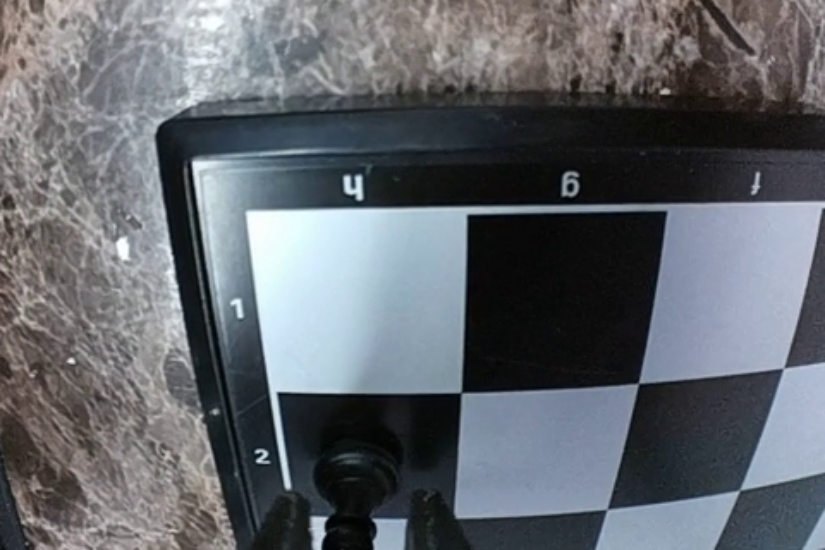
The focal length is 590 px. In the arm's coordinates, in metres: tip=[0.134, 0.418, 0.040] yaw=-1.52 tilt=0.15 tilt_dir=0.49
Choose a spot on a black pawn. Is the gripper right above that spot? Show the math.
Black pawn: pixel (356, 475)
Where the gripper would land: (359, 516)
Gap right in the picture ≈ -0.001 m
Gap up in the picture ≈ 0.006 m
Picture right, in the arm's axes = (cos(yaw), sin(yaw)) = (cos(-1.52), sin(-1.52)) = (0.051, -0.999)
Picture up, in the arm's axes = (-sin(yaw), cos(yaw)) = (0.999, 0.051)
Move = gap right × picture right + gap up × picture up = -0.001 × (0.051, -0.999) + 0.006 × (0.999, 0.051) = (0.006, 0.001) m
Goal = tip + move = (0.134, 0.418) + (0.006, 0.001) = (0.140, 0.419) m
Length of the move = √(0.006² + 0.001²) = 0.006 m
Lined up (within 0.02 m)? 0.006 < 0.02, so yes
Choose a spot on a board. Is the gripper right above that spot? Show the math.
Board: pixel (641, 354)
Where the gripper would land: (359, 516)
Gap right in the picture ≈ 0.048 m
Gap up in the picture ≈ 0.029 m
Picture right, in the arm's axes = (cos(yaw), sin(yaw)) = (cos(-1.52), sin(-1.52)) = (0.051, -0.999)
Picture up, in the arm's axes = (-sin(yaw), cos(yaw)) = (0.999, 0.051)
Move = gap right × picture right + gap up × picture up = 0.048 × (0.051, -0.999) + 0.029 × (0.999, 0.051) = (0.031, -0.046) m
Goal = tip + move = (0.134, 0.418) + (0.031, -0.046) = (0.165, 0.372) m
Length of the move = √(0.031² + (-0.046)²) = 0.055 m
Lined up (within 0.02 m)? 0.055 ≥ 0.02, so no
